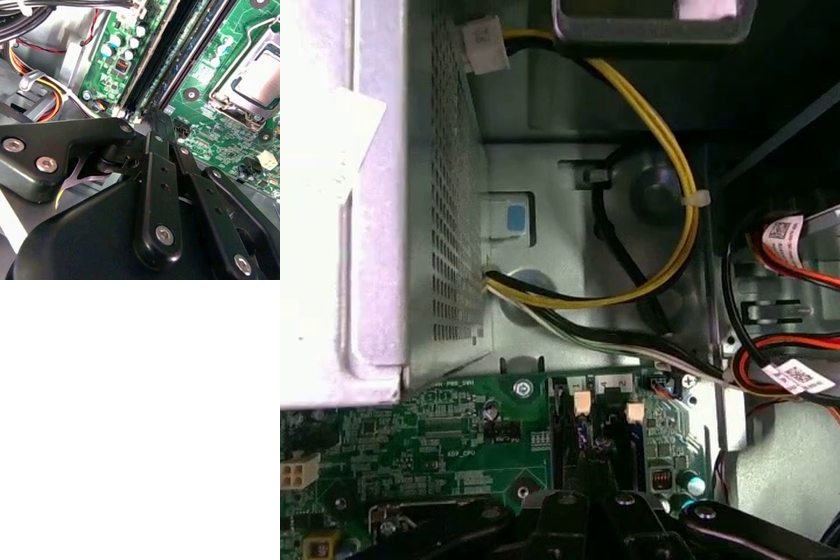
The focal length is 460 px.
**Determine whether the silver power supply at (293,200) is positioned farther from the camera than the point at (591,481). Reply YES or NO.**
NO

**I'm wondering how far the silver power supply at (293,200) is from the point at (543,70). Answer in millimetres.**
around 118 millimetres

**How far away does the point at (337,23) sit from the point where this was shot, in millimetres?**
around 65 millimetres

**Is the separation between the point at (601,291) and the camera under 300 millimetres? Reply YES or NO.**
YES

